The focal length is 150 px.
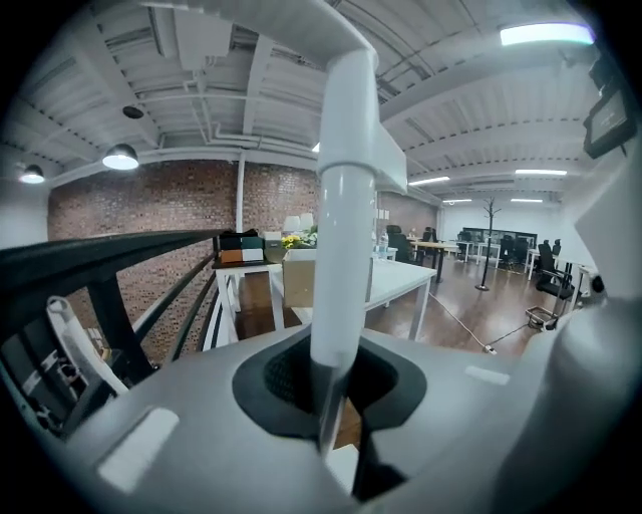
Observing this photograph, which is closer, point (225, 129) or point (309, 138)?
point (225, 129)

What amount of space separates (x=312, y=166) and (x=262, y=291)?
109.73 inches

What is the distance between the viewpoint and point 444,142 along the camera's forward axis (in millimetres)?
2048

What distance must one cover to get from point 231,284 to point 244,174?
2130mm

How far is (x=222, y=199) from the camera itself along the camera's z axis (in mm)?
2377

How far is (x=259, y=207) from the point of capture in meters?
2.713

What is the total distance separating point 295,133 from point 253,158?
0.938 m

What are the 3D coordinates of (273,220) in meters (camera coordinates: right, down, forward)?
(-0.965, -0.702, 2.880)

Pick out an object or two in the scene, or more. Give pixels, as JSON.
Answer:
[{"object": "handle", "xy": [341, 251]}]

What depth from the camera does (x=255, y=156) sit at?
98.20 inches

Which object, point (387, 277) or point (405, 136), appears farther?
point (405, 136)

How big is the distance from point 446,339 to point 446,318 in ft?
1.321

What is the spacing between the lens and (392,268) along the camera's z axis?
30.22 inches

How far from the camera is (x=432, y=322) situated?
1321 millimetres

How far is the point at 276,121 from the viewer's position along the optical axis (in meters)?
2.022

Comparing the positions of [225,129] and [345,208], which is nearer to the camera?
[345,208]

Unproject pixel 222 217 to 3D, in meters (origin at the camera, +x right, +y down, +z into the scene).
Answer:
(-1.812, -0.698, 2.421)

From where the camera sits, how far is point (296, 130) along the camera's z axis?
7.539ft
